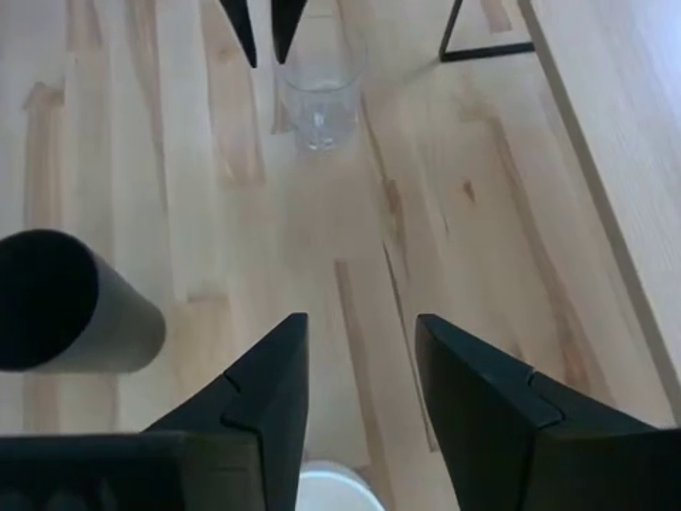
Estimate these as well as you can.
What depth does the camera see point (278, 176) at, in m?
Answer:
Approx. 0.408 metres.
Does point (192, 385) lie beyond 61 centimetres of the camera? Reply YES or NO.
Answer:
NO.
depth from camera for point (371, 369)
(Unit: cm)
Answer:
Approx. 35.7 centimetres.
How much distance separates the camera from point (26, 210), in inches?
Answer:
Approx. 15.5 inches.
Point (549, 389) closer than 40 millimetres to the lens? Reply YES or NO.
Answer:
NO.
